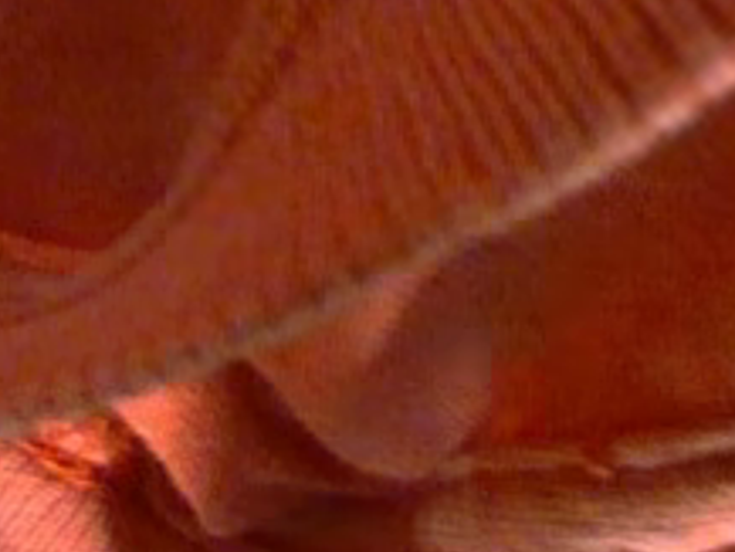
Between the point at x=62, y=384 and the point at x=120, y=482, the one that comes first in depth is the point at x=62, y=384.
From where the picture was taken, the point at x=49, y=231 is about 8 centimetres away.
The point at x=103, y=526 appears at a camera distance of 10 centimetres.
Relative to the camera, the point at x=235, y=455 sits at a depth of 9 centimetres.
Relative to the camera, the point at x=313, y=516 sits at a depth of 9 centimetres.
